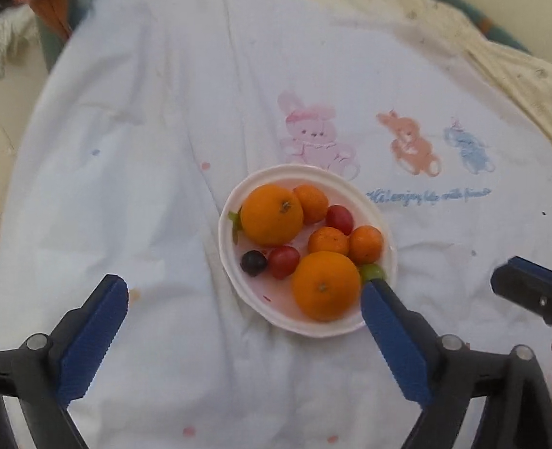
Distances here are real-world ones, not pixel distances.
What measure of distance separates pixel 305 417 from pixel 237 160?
290 millimetres

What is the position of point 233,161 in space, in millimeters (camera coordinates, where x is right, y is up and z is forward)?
(-51, 75, 348)

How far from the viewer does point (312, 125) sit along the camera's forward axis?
0.420 meters

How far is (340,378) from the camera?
25.5cm

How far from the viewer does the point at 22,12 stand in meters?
0.326

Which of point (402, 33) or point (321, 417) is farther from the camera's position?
point (402, 33)

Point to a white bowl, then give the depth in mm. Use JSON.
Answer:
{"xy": [378, 221], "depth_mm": 343}

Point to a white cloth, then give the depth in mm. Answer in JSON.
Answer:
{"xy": [165, 157], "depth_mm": 314}

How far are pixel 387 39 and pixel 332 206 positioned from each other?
62.9 cm

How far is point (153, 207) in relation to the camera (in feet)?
0.905

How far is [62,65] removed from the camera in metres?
0.266

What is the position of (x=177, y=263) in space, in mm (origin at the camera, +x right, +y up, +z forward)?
(-88, -36, 256)

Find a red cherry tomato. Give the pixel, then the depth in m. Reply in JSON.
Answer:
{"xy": [339, 218], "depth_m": 0.329}

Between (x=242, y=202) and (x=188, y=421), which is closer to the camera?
(x=188, y=421)

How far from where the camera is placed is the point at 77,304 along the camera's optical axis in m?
0.206

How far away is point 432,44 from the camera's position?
66.7cm

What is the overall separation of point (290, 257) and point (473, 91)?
74.2cm

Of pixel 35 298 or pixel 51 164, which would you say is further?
pixel 51 164

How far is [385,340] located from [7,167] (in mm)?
1295

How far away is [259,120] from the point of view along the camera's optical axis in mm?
393

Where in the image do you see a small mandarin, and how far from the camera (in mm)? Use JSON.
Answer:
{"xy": [312, 202], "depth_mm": 315}

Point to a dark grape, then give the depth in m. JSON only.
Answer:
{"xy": [254, 263], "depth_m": 0.281}
